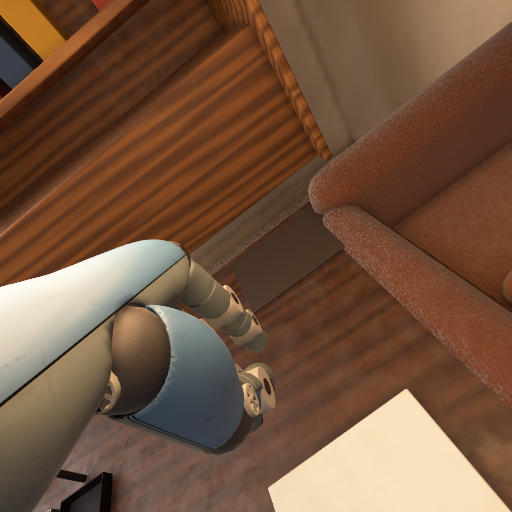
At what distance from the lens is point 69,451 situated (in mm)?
81

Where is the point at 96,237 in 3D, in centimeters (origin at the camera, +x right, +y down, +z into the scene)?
(-54.7, -6.4, 105.9)

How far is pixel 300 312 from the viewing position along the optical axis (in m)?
0.716

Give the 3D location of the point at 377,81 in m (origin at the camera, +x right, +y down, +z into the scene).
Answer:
(0.620, -0.891, 1.575)

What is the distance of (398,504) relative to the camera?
16.08 inches

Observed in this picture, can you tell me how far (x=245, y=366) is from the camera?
2.313 ft

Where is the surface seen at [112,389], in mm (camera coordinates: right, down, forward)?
(-45, 42, 97)

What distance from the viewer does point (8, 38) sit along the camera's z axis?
905 mm

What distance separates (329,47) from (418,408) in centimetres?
192.5

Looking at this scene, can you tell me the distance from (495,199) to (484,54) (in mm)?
371

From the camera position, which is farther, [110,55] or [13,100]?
[110,55]

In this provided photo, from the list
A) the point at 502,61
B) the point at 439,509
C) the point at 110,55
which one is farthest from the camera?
the point at 110,55

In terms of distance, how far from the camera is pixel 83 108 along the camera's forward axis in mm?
1171

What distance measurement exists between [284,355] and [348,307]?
0.172 metres

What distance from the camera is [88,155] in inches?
39.00

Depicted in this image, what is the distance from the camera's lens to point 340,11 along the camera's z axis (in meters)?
1.468

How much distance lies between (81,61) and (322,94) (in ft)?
4.815

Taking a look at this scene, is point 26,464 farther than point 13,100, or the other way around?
point 13,100

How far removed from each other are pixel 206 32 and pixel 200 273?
1.287 m

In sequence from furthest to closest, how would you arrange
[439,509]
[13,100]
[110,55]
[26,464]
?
[110,55] > [13,100] > [439,509] > [26,464]

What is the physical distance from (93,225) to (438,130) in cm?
106.5

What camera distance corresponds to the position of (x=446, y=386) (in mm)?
476
